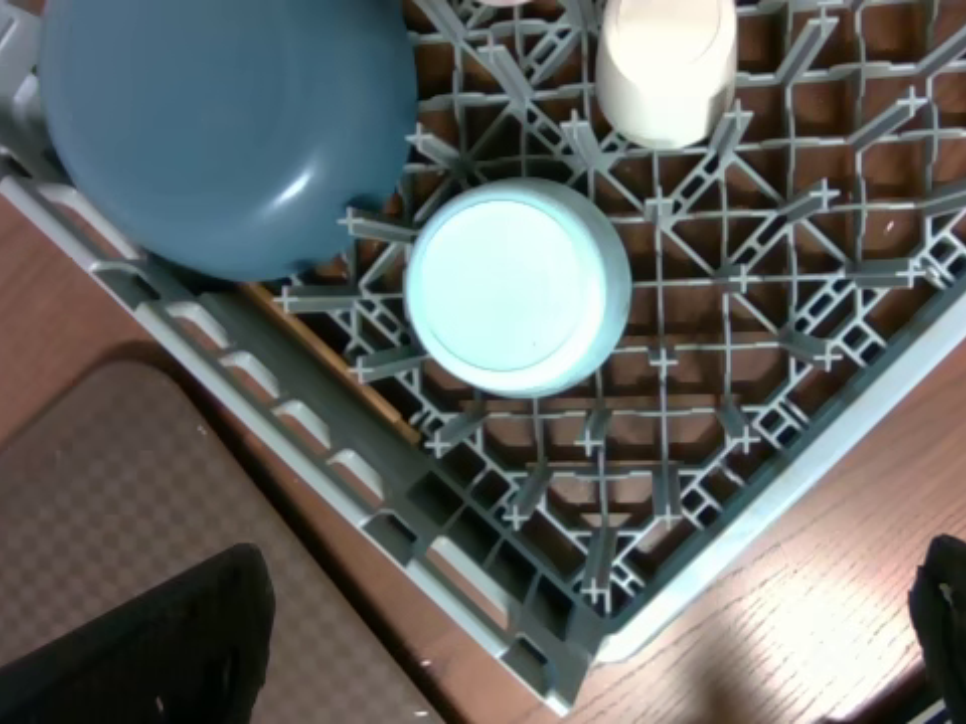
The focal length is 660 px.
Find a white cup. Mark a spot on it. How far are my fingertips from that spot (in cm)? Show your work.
Where the fingertips would meet: pixel (580, 598), depth ≈ 9.5 cm
White cup: pixel (665, 59), depth ≈ 28.3 cm
Forward = object depth - fingertip depth = 28.3 - 9.5 = 18.8 cm
Right of the fingertips ≈ 3.6 cm
Down from the fingertips ≈ -16.5 cm
Total distance = √(forward² + right² + down²) = √(18.8² + 3.6² + (-16.5)²) = 25.3 cm
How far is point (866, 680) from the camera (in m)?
0.41
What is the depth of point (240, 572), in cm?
8.7
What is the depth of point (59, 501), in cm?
45.7
